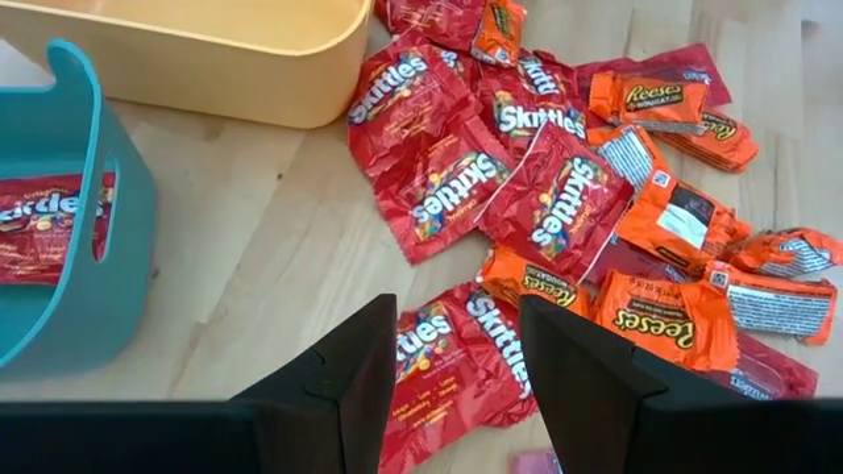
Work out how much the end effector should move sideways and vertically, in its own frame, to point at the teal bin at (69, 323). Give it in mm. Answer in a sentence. It's 137 mm left and 23 mm down in the gripper's frame.
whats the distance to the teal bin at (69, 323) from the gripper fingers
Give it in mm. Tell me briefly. 143 mm in a straight line.
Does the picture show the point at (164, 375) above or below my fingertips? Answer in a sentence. In the picture, the point at (164, 375) is below the fingertips.
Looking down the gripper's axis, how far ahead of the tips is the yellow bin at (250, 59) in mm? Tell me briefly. About 115 mm, forward only.
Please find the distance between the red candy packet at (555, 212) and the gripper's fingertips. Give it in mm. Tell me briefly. 148 mm from the fingertips.
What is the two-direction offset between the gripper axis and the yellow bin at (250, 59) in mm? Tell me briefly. 91 mm left and 67 mm up.
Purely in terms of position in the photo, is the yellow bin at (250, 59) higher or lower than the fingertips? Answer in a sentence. In the photo, the yellow bin at (250, 59) appears higher than the fingertips.
